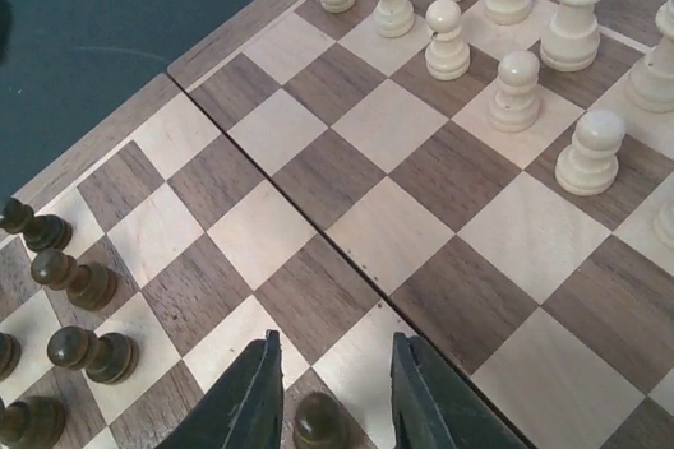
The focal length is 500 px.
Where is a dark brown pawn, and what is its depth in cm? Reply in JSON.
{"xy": [89, 285], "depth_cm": 16.6}
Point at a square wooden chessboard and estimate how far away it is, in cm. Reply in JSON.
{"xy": [328, 195], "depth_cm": 16.8}
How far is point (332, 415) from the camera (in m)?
0.128
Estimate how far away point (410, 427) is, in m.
0.082
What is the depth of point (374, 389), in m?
0.135
